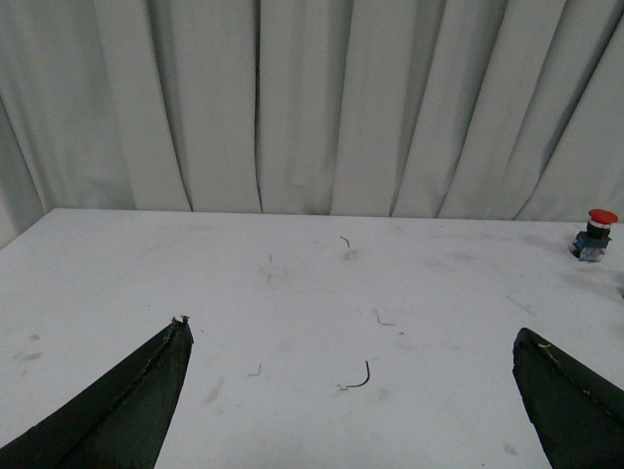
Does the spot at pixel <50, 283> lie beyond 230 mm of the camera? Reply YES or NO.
YES
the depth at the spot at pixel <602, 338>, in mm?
about 467 mm
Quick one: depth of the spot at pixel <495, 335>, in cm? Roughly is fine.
about 46 cm
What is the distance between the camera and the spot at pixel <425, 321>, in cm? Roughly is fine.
about 48 cm
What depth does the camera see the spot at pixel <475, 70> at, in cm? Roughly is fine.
about 57 cm
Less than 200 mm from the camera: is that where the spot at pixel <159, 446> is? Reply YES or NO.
YES
